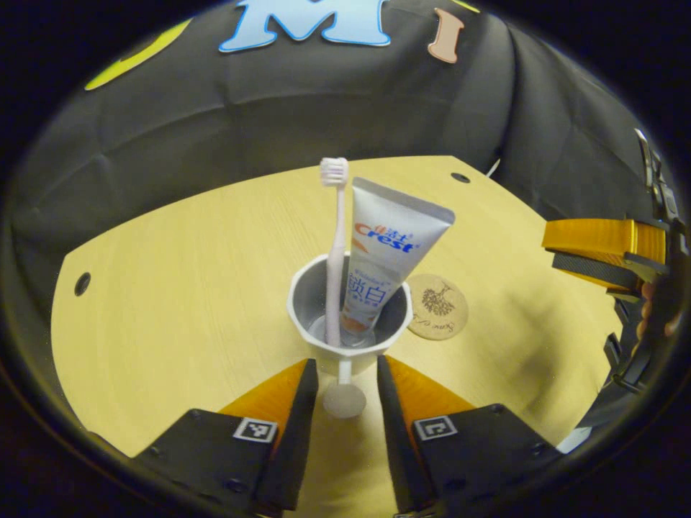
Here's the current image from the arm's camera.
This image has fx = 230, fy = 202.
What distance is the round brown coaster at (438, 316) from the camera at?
Around 25.0 cm.
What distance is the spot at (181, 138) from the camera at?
Around 32.4 cm.
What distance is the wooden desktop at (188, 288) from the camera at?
Around 24.8 cm.
